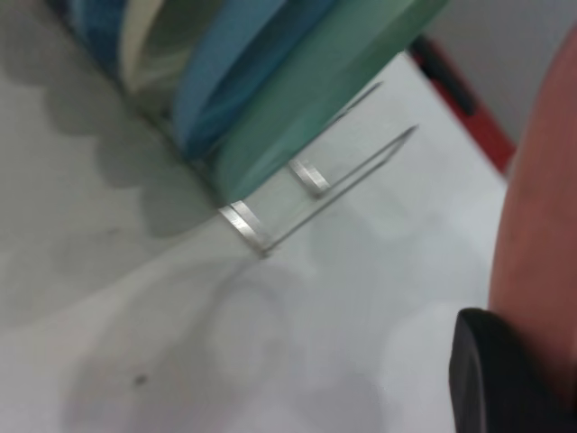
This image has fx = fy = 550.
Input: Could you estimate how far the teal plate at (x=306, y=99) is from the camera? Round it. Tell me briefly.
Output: About 27 cm.
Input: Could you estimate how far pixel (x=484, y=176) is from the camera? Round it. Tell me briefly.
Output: About 69 cm.
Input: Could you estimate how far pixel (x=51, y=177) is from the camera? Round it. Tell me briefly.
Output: About 29 cm.
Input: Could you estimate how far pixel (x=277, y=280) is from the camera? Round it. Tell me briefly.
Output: About 37 cm.
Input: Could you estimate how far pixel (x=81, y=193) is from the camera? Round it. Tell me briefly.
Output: About 30 cm.
